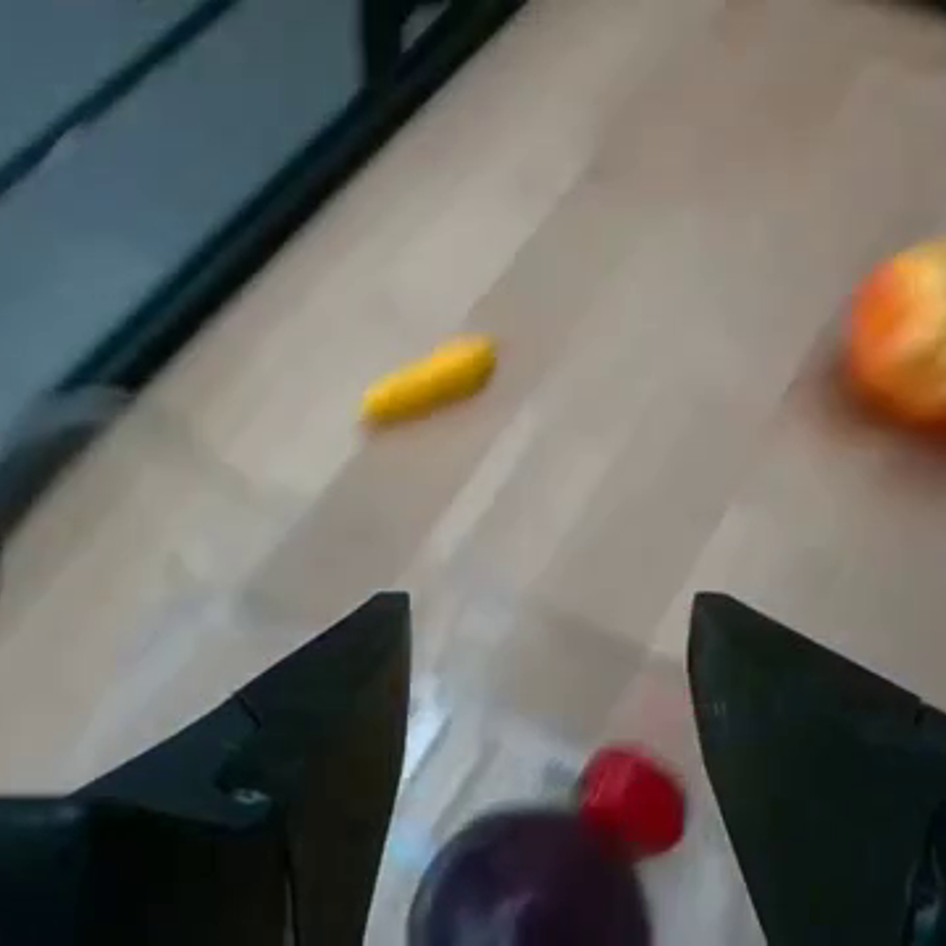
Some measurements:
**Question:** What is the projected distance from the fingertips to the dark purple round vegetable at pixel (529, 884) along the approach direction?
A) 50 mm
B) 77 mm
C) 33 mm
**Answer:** B

